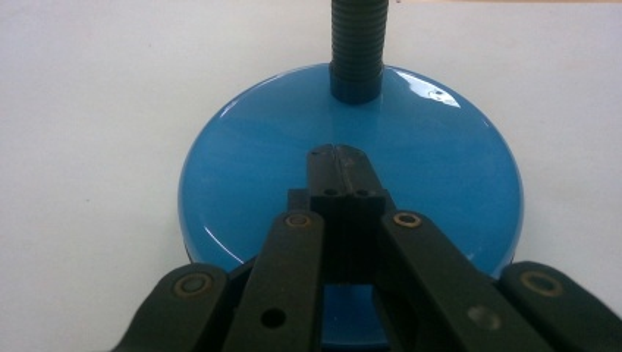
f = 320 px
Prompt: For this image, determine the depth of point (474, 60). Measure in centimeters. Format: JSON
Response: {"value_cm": 20.7}

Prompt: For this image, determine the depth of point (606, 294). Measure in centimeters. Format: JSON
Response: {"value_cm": 11.2}

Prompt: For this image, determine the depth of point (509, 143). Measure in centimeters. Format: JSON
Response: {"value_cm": 16.0}

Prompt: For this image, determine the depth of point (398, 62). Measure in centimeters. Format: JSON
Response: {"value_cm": 21.0}

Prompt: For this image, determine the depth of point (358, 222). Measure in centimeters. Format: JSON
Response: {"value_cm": 8.0}

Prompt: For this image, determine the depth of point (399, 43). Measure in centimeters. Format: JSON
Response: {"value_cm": 22.6}

